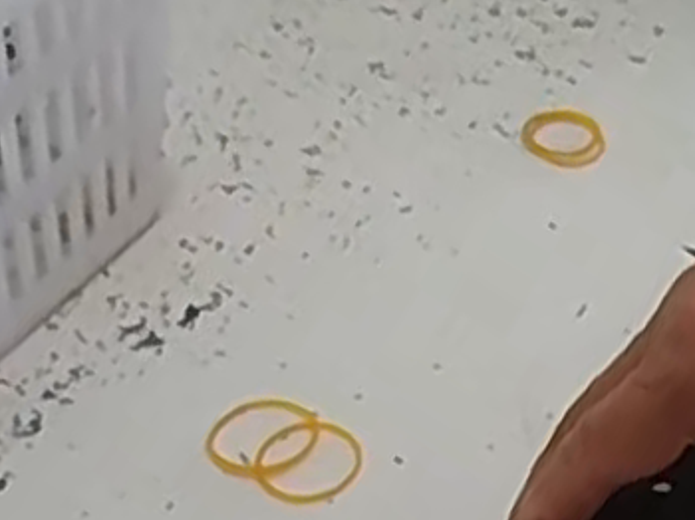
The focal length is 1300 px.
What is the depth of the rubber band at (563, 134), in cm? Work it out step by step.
Edge pixels: (520, 138), (605, 138)
Real span ≈ 3.3 cm
Apparent span = 605 − 520 = 85 px
Depth = focal length × real span / apparent span = 1300 × 3.3 / 85 = 50.5 cm
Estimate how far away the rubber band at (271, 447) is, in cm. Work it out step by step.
Edge pixels: (217, 420), (310, 460)
Real span ≈ 3.0 cm
Apparent span = √((310 − 217)² + (460 − 420)²) = 101 px
Depth = focal length × real span / apparent span = 1300 × 3.0 / 101 = 38.6 cm
